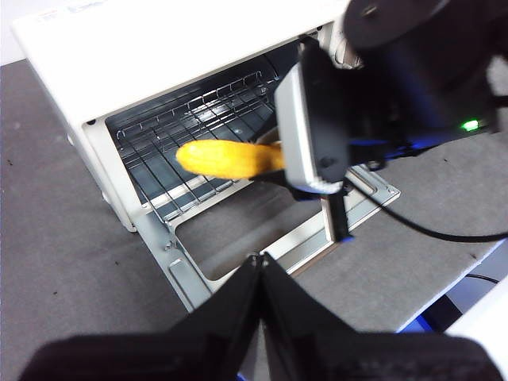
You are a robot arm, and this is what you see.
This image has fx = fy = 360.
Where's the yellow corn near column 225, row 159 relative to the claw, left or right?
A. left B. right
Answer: A
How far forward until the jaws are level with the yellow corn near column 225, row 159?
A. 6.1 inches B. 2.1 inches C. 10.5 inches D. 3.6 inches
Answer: A
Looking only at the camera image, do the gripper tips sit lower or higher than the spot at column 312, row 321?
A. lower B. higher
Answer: B
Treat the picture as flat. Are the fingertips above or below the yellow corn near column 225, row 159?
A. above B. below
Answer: B
